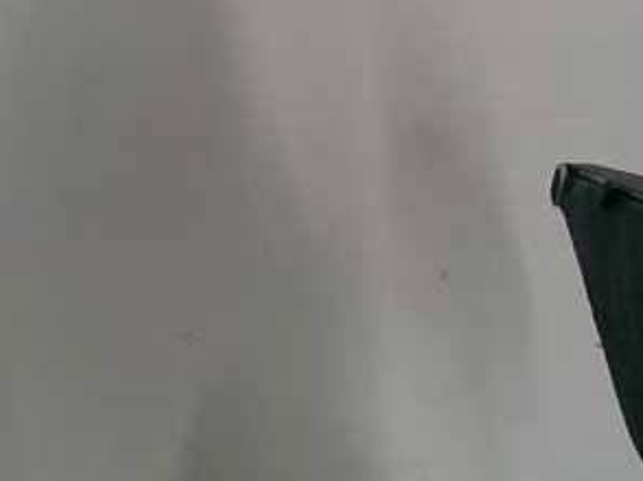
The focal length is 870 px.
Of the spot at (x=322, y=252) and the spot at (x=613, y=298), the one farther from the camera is the spot at (x=322, y=252).
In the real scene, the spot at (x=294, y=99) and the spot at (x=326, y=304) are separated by 3.7 cm, point to point.
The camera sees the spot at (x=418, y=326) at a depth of 13.8 cm.
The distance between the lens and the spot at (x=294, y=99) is 15.0 cm.
